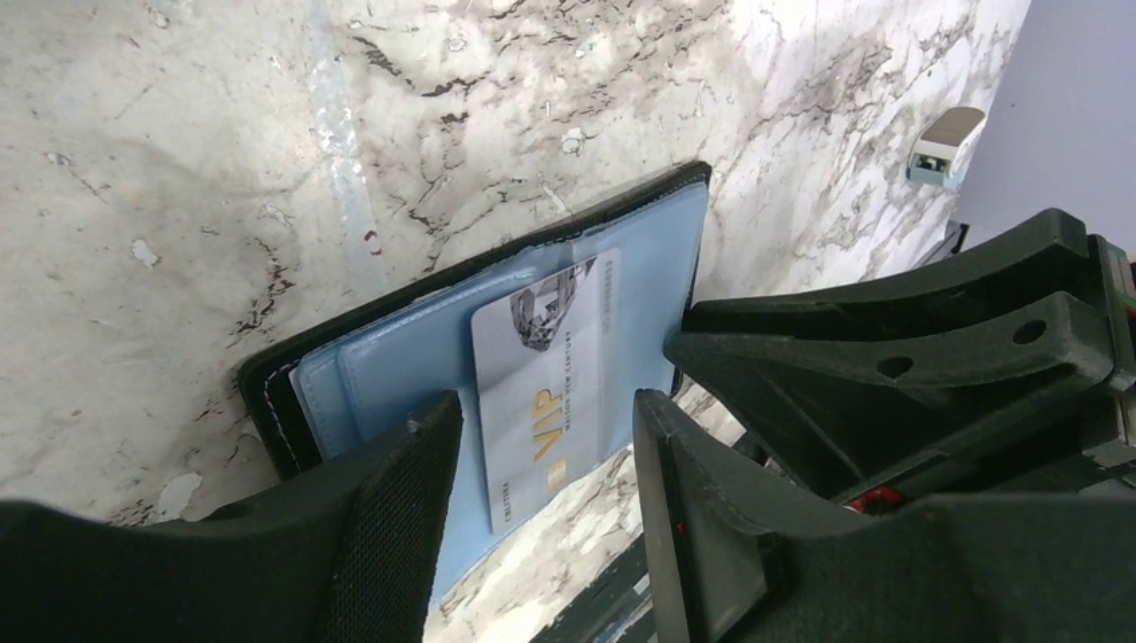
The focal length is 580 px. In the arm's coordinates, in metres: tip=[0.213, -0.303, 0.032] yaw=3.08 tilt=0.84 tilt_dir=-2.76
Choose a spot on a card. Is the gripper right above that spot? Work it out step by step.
Card: pixel (541, 328)
Spot straight below the gripper: (507, 377)
Gap right in the picture ≈ 0.013 m
Gap up in the picture ≈ 0.010 m
Picture right, in the arm's axes = (cos(yaw), sin(yaw)) = (cos(3.08), sin(3.08)) = (-0.998, 0.062)
Picture up, in the arm's axes = (-sin(yaw), cos(yaw)) = (-0.062, -0.998)
Move = gap right × picture right + gap up × picture up = 0.013 × (-0.998, 0.062) + 0.010 × (-0.062, -0.998) = (-0.014, -0.009) m
Target = tip + move = (0.213, -0.303) + (-0.014, -0.009) = (0.199, -0.312) m
Distance to move = √((-0.014)² + (-0.009)²) = 0.017 m
Lined up (within 0.02 m)? 0.017 < 0.02, so yes
